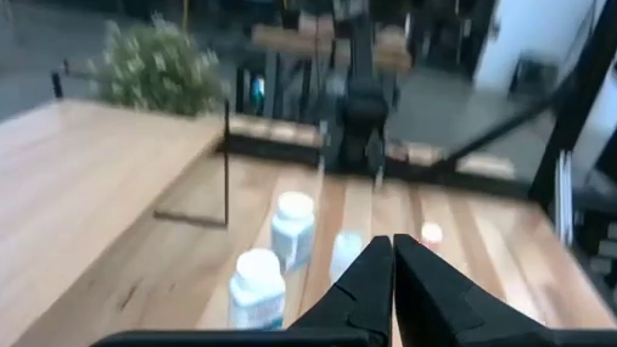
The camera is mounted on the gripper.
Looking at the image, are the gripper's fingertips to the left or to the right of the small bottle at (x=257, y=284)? right
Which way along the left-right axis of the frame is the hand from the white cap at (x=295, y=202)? right
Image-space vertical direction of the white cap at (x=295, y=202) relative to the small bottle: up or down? up
